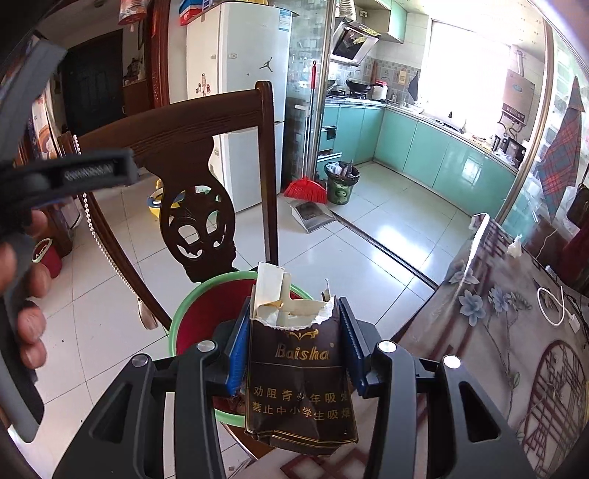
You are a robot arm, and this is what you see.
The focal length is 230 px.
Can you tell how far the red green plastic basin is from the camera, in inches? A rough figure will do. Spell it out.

fifteen inches

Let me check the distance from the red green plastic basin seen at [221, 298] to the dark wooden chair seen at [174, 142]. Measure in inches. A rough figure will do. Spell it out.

eleven inches

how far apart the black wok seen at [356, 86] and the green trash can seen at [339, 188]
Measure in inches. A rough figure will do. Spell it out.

fifty-seven inches

